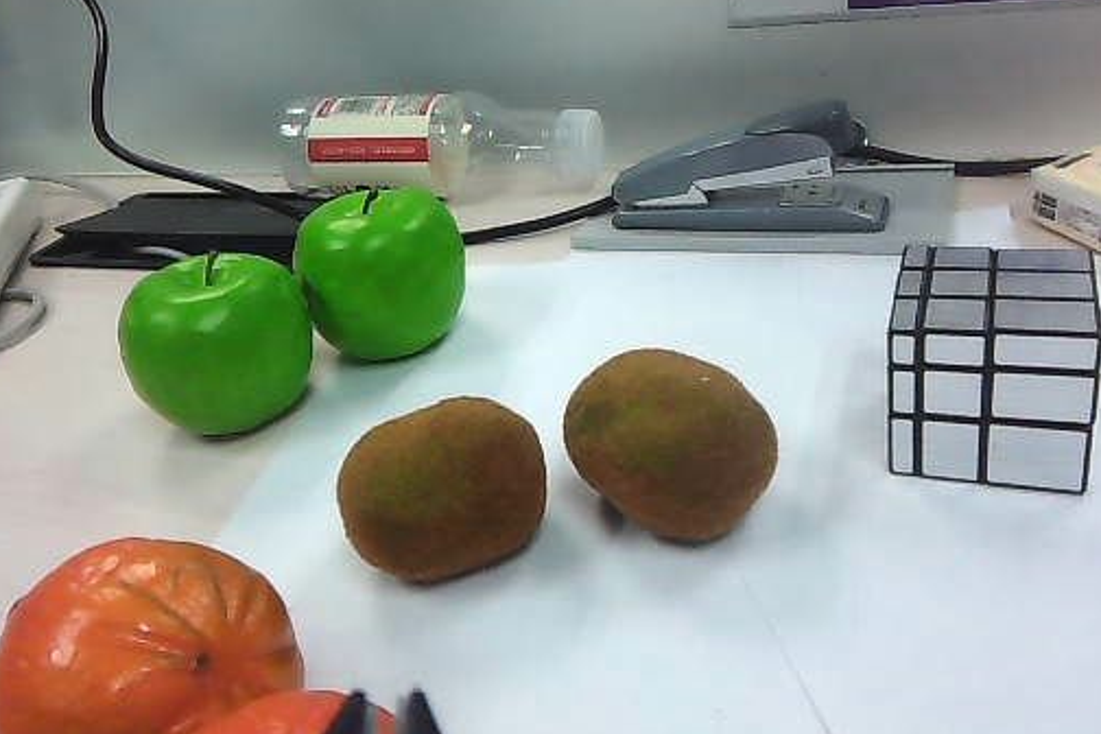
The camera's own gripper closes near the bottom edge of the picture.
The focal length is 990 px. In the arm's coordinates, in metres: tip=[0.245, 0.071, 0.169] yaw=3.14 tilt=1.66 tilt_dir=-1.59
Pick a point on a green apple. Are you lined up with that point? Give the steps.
Green apple: pixel (215, 326)
Spot straight below the gripper: below the picture
Gap right in the picture ≈ -0.121 m
Gap up in the picture ≈ 0.286 m
Picture right, in the arm's axes = (cos(yaw), sin(yaw)) = (cos(3.14), sin(3.14)) = (-1.000, 0.002)
Picture up, in the arm's axes = (-sin(yaw), cos(yaw)) = (-0.002, -1.000)
Move = gap right × picture right + gap up × picture up = -0.121 × (-1.000, 0.002) + 0.286 × (-0.002, -1.000) = (0.120, -0.286) m
Goal = tip + move = (0.245, 0.071) + (0.120, -0.286) = (0.365, -0.215) m
Length of the move = √(0.120² + (-0.286)²) = 0.310 m
Lined up (within 0.02 m)? 0.310 ≥ 0.02, so no
